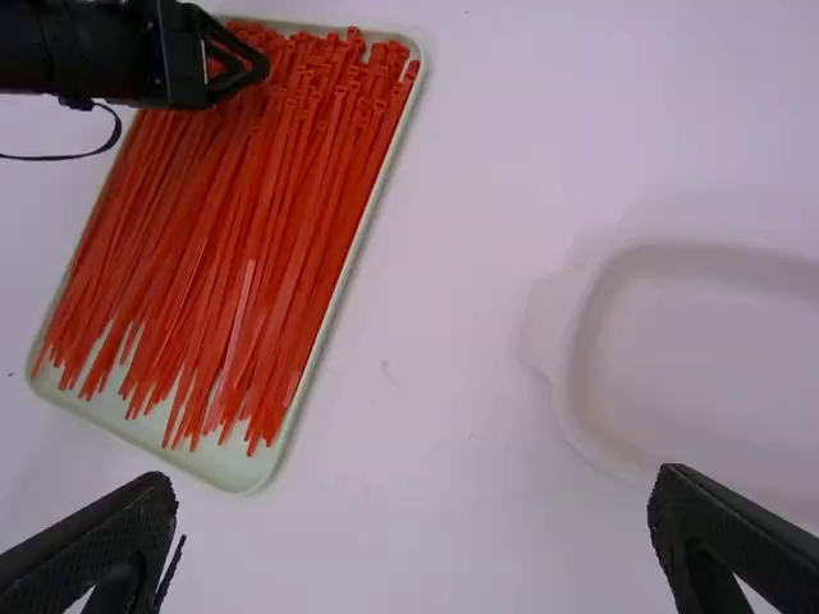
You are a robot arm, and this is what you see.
Prompt: After a 30 cm push forward along its pointing axis, is the end effector still shy of the white container near <672, 342>? Reply YES or NO.
Response: NO

Prompt: Left/right offset of the white container near <672, 342> with respect to the end effector? [cm] Use signs: + is left.
Response: -15.8

Prompt: From the tips of the fingers, how far is it to the tray near <225, 467>? [cm]
Response: 31.5

